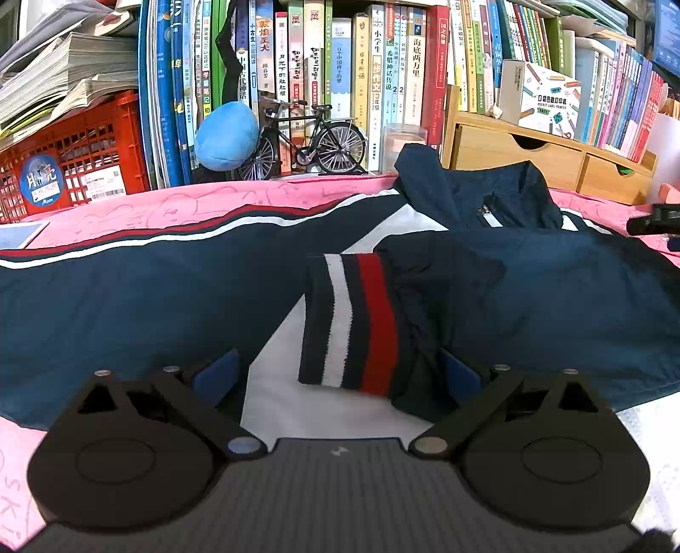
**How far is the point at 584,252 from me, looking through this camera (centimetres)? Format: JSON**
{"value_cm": 20.6}

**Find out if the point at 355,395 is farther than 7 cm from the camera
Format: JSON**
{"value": true}

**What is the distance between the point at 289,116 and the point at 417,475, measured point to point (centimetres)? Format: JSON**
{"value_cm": 36.7}

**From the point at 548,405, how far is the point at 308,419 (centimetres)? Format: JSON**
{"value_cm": 9.2}

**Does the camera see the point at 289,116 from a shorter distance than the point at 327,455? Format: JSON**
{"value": false}

